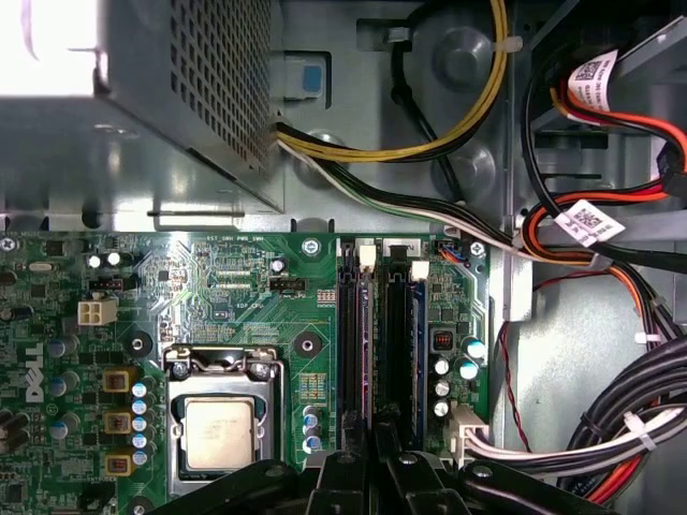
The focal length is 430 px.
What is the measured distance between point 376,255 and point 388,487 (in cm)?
9.7

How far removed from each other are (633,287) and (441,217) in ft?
0.251

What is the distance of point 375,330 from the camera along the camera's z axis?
17.8 centimetres

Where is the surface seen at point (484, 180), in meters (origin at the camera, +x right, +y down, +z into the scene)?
(0.065, -0.038, 0.196)

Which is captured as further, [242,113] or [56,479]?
[56,479]

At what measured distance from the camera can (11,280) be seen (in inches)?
7.27

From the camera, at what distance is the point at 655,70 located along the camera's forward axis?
12.3 cm

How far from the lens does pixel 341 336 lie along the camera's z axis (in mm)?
164

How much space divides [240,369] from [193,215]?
0.234ft

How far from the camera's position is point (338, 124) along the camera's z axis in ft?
0.644

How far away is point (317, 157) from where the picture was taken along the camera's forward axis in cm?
17.2

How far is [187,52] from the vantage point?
0.070m

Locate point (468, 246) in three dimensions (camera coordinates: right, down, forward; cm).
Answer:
(5.5, -0.7, 18.6)

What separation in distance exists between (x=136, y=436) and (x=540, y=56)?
23.9 cm

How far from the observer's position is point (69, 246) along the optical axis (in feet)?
0.608

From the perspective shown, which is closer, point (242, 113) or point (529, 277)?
point (242, 113)

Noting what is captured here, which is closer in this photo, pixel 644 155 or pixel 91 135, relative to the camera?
pixel 91 135

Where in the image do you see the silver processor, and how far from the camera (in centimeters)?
(220, 430), 18.2 centimeters
